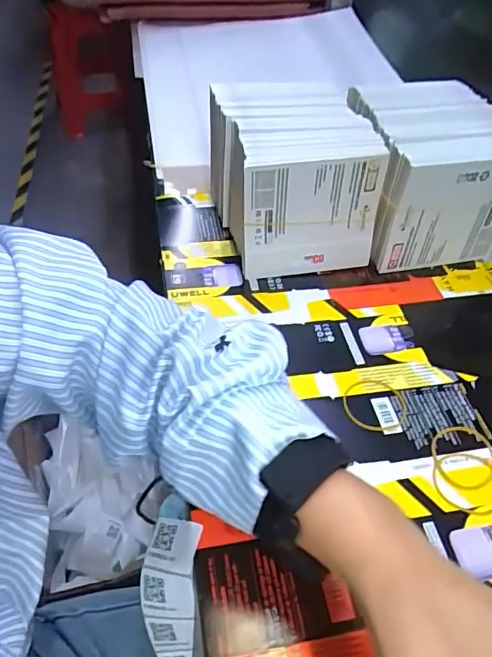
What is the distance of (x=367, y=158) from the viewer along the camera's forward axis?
0.402 m

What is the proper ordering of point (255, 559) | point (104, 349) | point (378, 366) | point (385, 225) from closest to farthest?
point (104, 349), point (255, 559), point (378, 366), point (385, 225)

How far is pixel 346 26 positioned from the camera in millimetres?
872

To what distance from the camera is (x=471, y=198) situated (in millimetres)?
433

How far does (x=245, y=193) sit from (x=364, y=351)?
0.537 feet

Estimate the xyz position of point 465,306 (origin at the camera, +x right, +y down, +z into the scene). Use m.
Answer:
(0.200, -0.020, 0.452)

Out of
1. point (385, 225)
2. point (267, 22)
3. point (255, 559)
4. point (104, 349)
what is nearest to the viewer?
point (104, 349)

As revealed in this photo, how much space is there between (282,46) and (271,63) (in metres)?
0.088

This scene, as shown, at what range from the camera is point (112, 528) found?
2.391 feet

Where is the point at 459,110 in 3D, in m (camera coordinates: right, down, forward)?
(0.195, -0.199, 0.454)

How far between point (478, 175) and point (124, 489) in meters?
0.659

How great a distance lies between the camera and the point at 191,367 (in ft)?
0.792

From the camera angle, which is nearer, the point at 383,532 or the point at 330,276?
the point at 383,532

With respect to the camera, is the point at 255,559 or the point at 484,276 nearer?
the point at 255,559

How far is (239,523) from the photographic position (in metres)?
0.234

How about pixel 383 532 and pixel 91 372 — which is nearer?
pixel 383 532

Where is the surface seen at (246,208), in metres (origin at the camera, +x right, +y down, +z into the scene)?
(0.000, -0.101, 0.417)

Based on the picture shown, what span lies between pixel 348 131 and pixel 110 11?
80.0 cm

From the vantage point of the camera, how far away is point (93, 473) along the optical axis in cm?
80.7

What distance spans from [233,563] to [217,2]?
0.990 metres

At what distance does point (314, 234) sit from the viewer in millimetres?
447

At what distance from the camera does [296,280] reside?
0.474m

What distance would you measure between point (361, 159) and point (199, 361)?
24.8 cm
